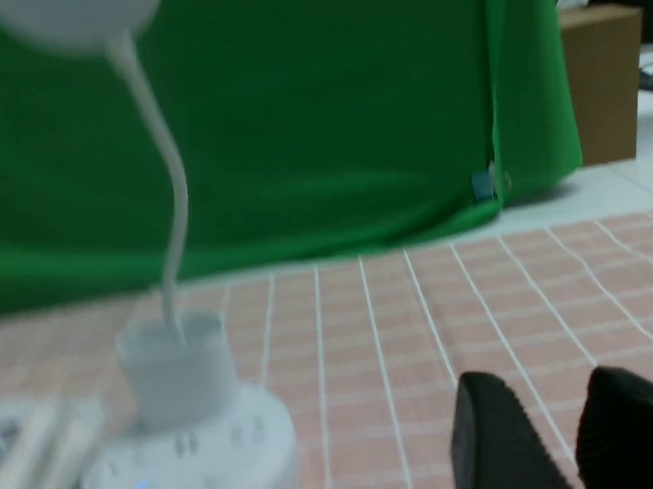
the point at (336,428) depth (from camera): 41.4 cm.
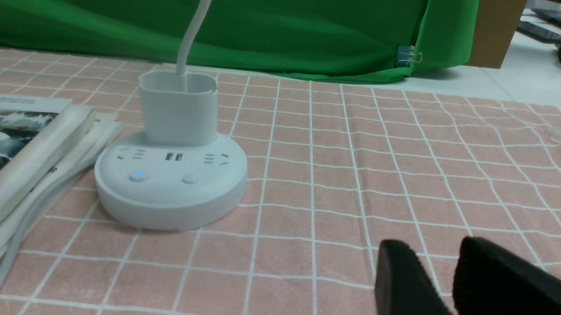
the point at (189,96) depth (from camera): 35.4 cm.
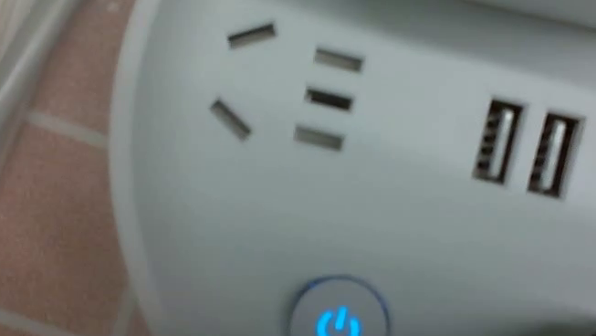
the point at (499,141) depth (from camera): 13.3 cm.
